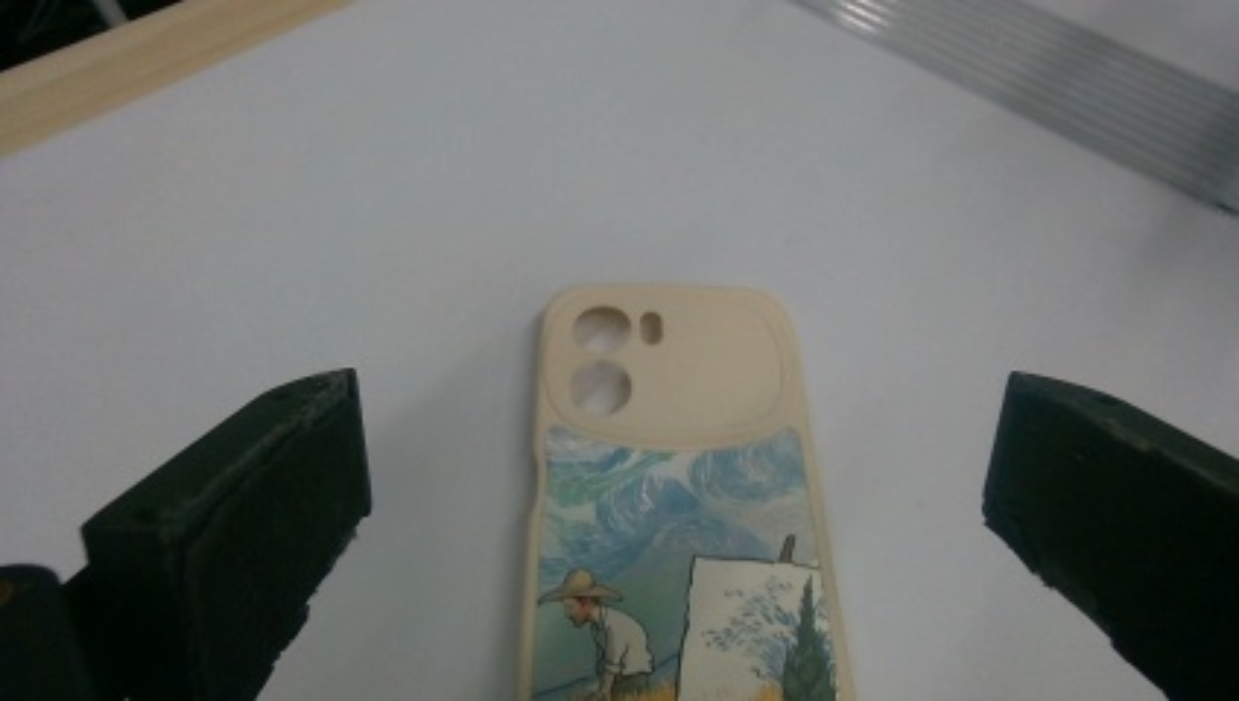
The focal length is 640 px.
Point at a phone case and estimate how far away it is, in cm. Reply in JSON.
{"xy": [667, 483], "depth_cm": 18.1}
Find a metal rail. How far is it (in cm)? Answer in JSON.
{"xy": [1056, 71], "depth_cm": 30.9}
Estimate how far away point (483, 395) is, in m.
0.204
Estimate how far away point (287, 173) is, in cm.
25.0
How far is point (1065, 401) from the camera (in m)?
0.074
